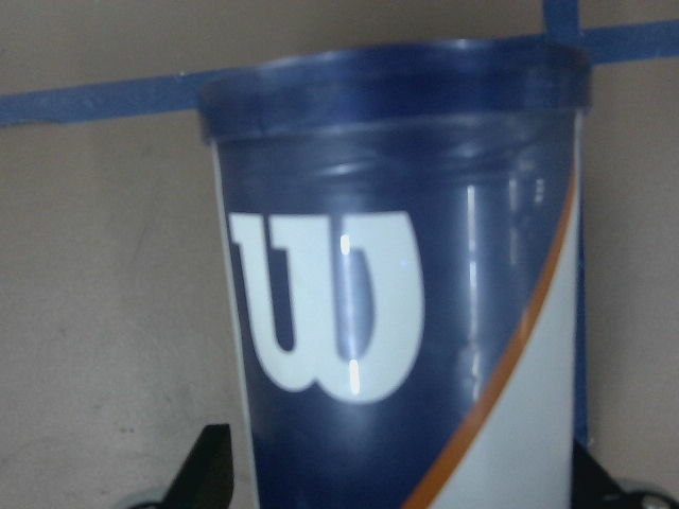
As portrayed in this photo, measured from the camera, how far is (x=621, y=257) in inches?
5.81

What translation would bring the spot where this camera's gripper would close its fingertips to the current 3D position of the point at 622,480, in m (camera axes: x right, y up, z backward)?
(0.080, -0.016, -0.001)

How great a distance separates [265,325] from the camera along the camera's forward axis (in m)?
0.088

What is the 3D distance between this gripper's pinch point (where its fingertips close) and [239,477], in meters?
0.048

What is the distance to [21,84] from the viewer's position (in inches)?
5.50

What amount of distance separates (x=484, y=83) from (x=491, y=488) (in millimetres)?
71

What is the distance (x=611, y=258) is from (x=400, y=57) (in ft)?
0.347

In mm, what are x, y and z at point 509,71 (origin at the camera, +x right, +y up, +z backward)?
(27, 30, -79)

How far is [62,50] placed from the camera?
0.138 metres

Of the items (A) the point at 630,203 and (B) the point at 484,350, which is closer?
(B) the point at 484,350

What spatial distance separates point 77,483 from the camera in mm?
163

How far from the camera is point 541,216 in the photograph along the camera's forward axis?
85 mm

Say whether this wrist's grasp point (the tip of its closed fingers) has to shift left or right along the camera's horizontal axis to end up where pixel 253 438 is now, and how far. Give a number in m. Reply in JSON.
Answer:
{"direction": "left", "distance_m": 0.030}

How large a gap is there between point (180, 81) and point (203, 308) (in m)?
0.067

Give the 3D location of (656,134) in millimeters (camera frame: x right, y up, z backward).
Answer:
(91, 35, -141)

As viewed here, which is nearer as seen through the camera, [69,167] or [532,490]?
[532,490]

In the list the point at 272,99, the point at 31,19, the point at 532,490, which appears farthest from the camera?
the point at 31,19

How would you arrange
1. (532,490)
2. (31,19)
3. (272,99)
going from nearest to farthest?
(272,99) < (532,490) < (31,19)

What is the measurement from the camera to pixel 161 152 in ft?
0.470

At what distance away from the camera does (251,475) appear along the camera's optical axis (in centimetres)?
16.3

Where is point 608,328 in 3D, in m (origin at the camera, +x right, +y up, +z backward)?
(0.083, -0.022, -0.152)

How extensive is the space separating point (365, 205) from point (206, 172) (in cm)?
8.2

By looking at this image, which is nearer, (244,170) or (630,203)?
(244,170)

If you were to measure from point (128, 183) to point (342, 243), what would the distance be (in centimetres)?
9.4

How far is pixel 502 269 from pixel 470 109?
2.7 cm

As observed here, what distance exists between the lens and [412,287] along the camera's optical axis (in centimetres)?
7.9
